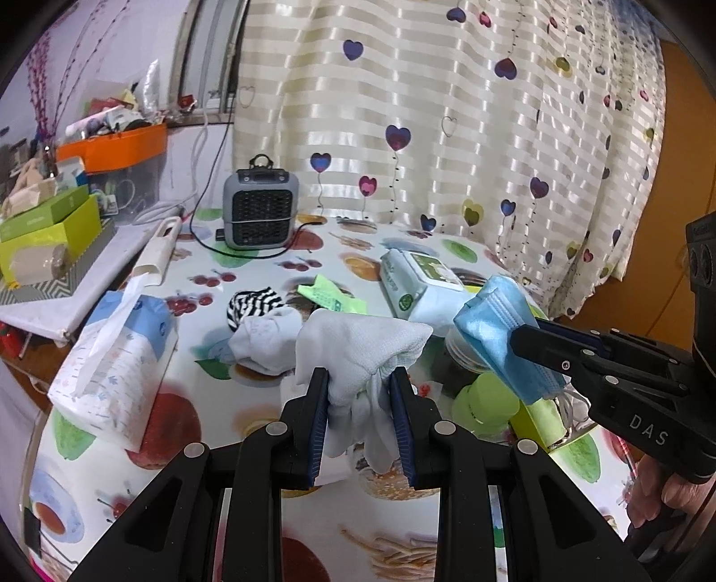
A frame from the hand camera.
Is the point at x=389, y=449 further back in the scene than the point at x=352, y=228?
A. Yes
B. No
B. No
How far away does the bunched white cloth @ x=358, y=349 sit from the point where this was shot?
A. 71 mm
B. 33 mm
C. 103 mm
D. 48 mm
C. 103 mm
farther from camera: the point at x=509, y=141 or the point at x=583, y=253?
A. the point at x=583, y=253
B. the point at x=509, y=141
A. the point at x=583, y=253
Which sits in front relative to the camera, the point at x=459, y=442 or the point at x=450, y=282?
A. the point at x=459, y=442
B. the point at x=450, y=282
A. the point at x=459, y=442
